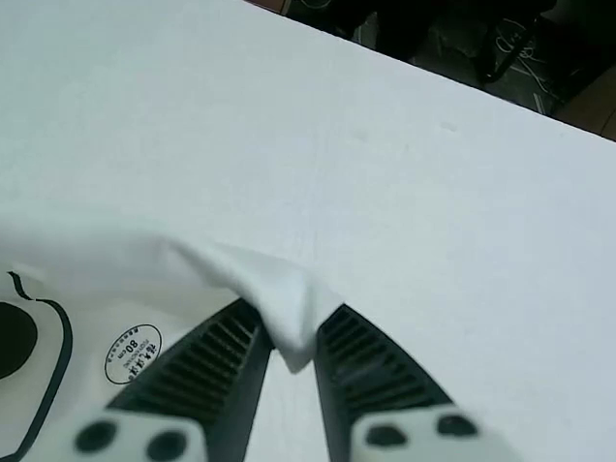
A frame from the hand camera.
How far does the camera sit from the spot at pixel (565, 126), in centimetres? 46.7 cm
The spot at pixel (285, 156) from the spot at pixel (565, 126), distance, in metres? 0.329 m
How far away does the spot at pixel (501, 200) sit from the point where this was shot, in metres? 0.382 m
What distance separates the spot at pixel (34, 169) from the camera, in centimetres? 26.7 cm
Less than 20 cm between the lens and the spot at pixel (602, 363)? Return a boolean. false
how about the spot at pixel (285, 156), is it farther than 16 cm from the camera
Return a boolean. true
